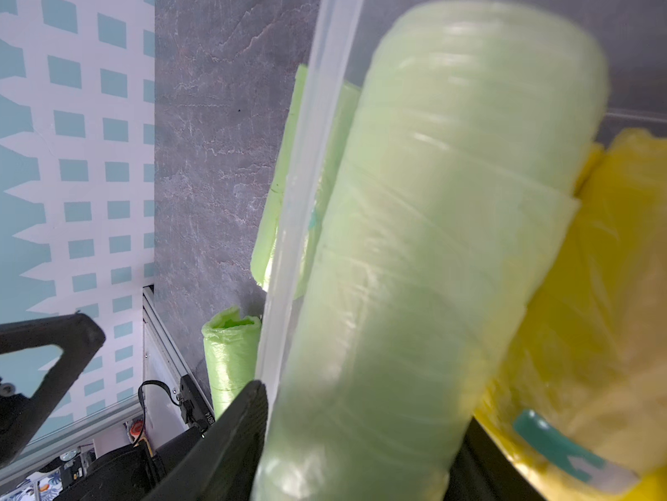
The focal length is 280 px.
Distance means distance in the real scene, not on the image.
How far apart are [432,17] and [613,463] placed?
108 millimetres

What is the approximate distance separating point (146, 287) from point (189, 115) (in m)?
0.368

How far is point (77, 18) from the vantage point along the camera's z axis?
348 mm

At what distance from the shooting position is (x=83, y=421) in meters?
0.612

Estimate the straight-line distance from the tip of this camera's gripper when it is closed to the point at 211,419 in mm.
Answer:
389

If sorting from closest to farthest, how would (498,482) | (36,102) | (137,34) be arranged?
(498,482) < (36,102) < (137,34)

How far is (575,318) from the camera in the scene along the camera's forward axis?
7.3cm

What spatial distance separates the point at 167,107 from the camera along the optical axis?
0.369 metres

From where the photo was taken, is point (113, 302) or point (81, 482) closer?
point (81, 482)

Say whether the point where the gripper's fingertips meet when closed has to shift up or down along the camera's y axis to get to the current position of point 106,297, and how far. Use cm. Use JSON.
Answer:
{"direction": "down", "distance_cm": 3.0}

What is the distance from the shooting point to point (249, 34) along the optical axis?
0.765 ft

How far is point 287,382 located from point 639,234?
94 mm

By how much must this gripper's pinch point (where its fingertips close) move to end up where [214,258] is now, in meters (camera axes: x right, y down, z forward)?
(-0.143, -0.040, 0.238)

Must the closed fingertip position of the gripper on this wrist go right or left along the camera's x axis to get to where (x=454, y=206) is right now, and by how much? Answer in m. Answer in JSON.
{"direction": "right", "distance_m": 0.019}

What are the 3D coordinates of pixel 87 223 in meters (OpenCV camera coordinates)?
(-0.387, -0.040, 0.454)

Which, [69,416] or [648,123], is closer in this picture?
[648,123]

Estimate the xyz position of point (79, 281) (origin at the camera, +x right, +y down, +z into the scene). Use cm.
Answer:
(-42.3, 4.7, 48.4)

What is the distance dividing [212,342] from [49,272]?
0.395 meters

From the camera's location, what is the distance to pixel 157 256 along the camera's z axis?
18.92 inches

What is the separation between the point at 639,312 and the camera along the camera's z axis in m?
0.064

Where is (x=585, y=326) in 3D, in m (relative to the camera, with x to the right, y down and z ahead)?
(0.066, 0.018, 0.071)

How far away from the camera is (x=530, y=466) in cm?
8.4

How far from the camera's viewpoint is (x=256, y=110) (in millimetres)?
241

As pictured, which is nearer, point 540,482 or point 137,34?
point 540,482

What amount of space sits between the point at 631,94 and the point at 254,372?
290 millimetres

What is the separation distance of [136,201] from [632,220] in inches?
23.16

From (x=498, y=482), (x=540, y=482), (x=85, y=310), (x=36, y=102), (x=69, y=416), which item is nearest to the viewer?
(x=498, y=482)
